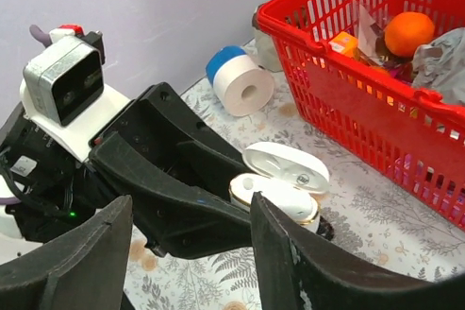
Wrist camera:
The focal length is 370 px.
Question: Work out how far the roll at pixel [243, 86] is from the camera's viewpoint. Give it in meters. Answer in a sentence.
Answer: The roll at pixel [243, 86] sits 0.723 m from the camera.

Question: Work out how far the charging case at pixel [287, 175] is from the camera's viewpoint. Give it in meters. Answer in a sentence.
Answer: The charging case at pixel [287, 175] sits 0.217 m from the camera.

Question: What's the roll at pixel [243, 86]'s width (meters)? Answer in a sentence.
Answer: The roll at pixel [243, 86] is roughly 0.097 m across.

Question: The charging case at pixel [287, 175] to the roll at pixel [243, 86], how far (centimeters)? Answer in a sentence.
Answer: Going straight from the charging case at pixel [287, 175] to the roll at pixel [243, 86] covers 52.9 cm.

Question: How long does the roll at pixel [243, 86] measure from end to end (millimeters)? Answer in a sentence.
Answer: The span of the roll at pixel [243, 86] along its longest direction is 144 mm.

